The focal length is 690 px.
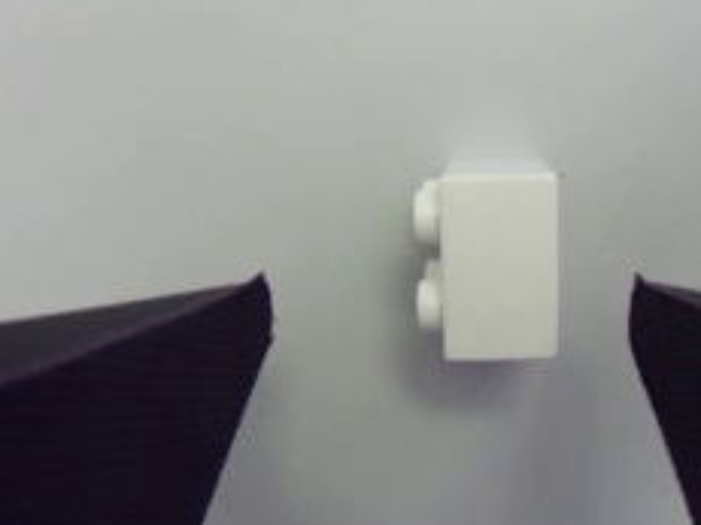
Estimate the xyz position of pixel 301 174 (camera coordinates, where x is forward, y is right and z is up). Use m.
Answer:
(0.145, -0.010, 0.018)

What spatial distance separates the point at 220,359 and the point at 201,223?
6.3cm

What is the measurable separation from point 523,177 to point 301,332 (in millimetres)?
68

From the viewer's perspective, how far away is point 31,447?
0.06 metres

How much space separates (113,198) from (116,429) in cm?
9.5

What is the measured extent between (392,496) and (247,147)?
88 mm

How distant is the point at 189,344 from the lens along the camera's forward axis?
0.282 feet

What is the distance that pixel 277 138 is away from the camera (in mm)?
144

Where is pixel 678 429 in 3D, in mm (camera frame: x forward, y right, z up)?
(88, 45, -26)

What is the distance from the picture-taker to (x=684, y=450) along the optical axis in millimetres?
86

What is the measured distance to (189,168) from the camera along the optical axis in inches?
5.89

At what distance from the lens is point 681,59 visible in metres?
0.12

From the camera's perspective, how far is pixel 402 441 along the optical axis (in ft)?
0.51

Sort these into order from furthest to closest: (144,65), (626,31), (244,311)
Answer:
(144,65) > (626,31) > (244,311)

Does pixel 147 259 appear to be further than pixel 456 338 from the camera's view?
Yes

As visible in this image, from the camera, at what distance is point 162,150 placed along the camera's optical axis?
150 millimetres

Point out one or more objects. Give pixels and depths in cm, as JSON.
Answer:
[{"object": "white duplo brick", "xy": [493, 259], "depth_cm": 10.9}]
